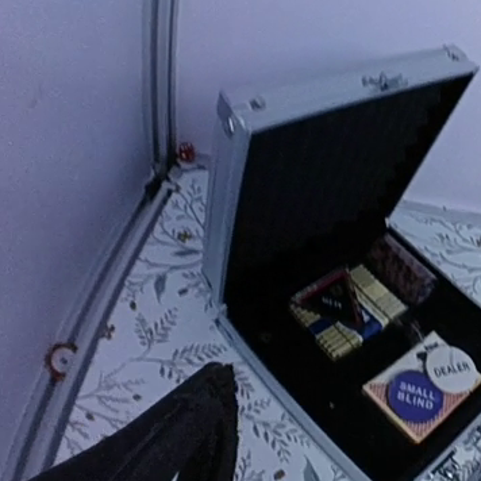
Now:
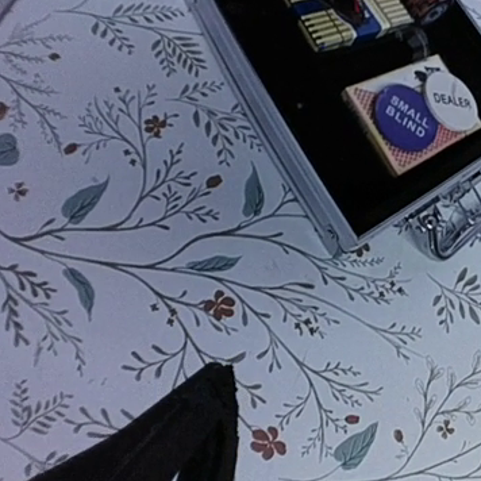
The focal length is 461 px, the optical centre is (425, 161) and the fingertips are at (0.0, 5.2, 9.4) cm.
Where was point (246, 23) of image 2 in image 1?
[275, 352]
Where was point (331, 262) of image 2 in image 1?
out of view
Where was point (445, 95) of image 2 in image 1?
[444, 366]
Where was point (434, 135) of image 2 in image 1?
[441, 403]
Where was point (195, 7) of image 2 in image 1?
[233, 343]
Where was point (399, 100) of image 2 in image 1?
[406, 384]
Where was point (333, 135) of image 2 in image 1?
[360, 426]
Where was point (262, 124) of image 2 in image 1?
[305, 428]
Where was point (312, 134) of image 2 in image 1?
[344, 429]
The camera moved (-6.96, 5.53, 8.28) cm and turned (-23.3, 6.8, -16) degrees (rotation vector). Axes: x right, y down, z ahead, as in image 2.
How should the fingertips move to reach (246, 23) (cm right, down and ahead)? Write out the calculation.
In image 1: (275, 352)
Lens distortion: too large to triangulate
Depth by eye ≈ 26.2 cm
Right of the camera ≈ -11.0 cm
Down from the camera ≈ -8.5 cm
From the fingertips = (right, down, depth) − fingertips = (-11.0, -8.5, 26.2) − (0.0, 5.2, 9.4) = (-11.0, -13.7, 16.8) cm
Would closing now pinch that exact spot? no
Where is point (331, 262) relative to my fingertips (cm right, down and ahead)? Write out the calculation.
In image 1: out of view, so can't triangulate
Depth by eye ≈ 25.7 cm
Right of the camera ≈ -5.4 cm
Down from the camera ≈ 5.8 cm
From the fingertips = (right, down, depth) − fingertips = (-5.4, 5.8, 25.7) − (0.0, 5.2, 9.4) = (-5.4, 0.6, 16.3) cm
Would closing now pinch that exact spot? no
